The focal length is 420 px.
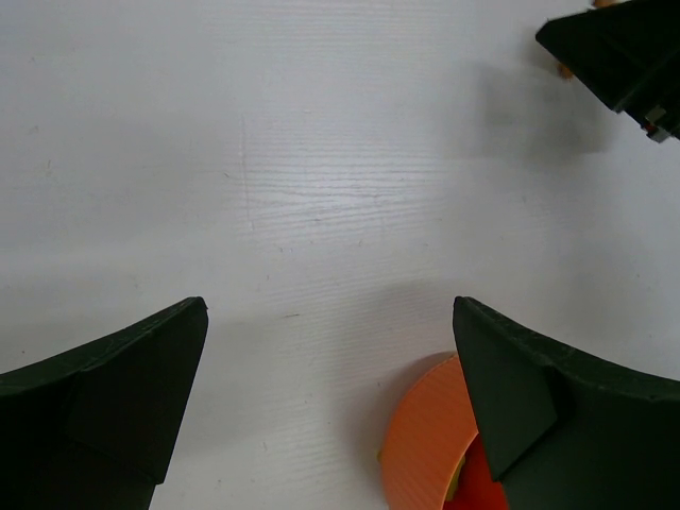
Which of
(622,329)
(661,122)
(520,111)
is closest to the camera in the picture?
(661,122)

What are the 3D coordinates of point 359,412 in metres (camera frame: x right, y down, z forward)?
(0.012, 0.107, 0.291)

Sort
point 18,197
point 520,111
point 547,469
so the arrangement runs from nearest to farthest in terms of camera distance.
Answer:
point 547,469
point 18,197
point 520,111

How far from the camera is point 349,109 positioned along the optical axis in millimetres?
281

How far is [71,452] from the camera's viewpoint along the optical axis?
77mm

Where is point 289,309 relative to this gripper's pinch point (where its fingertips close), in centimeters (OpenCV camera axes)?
(-2.9, 1.6, 12.3)

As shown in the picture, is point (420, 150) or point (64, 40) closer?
point (64, 40)

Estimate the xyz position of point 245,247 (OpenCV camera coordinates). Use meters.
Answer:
(-0.061, -0.009, 0.263)

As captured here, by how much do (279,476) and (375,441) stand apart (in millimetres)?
70

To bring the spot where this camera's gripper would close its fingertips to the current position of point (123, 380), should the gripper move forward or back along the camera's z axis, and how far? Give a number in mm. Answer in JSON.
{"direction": "back", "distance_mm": 54}

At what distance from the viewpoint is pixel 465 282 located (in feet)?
1.03

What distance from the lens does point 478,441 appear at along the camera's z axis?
9.97 inches

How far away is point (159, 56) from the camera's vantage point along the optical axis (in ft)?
0.80

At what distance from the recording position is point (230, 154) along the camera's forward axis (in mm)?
257

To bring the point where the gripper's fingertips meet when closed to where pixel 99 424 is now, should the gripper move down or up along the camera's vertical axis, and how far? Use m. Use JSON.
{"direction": "down", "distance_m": 0.018}

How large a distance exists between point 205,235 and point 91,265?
0.07 metres

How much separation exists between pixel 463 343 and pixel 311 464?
0.19 metres

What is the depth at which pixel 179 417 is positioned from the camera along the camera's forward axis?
12.6 centimetres

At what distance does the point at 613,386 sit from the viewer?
68mm

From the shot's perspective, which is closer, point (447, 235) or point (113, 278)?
point (113, 278)

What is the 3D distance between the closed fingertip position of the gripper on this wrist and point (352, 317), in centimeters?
14.0

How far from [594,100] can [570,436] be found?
1.202 ft

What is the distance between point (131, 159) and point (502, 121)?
264 millimetres

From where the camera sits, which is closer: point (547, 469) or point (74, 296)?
point (547, 469)

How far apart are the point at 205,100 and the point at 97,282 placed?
0.410 ft

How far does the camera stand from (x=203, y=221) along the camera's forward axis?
0.833 ft

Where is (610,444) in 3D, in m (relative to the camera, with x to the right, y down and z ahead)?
(0.041, 0.028, 0.063)
